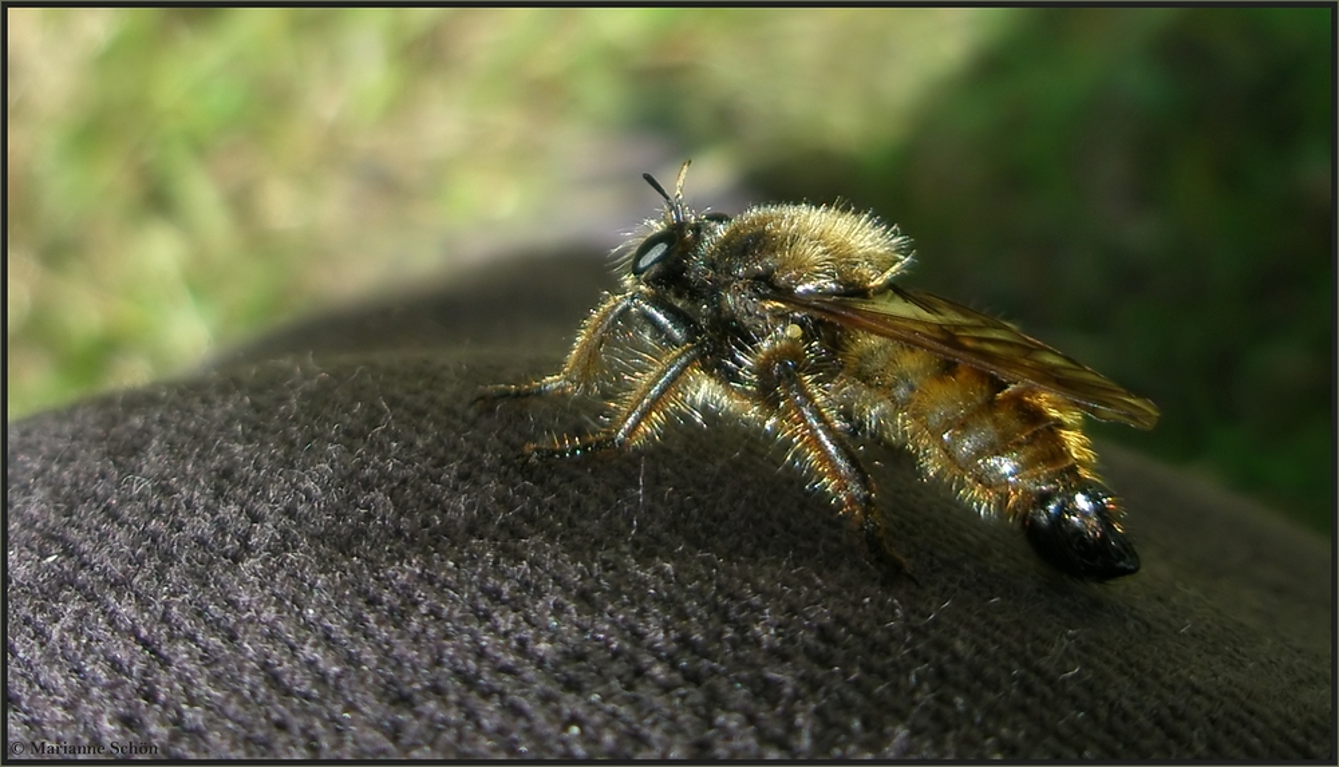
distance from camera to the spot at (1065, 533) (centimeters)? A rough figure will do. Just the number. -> 4
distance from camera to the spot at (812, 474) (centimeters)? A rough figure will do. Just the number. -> 4
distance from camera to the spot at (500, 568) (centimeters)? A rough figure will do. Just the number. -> 3
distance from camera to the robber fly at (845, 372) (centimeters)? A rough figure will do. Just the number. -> 5
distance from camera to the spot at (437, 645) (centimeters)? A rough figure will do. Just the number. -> 3
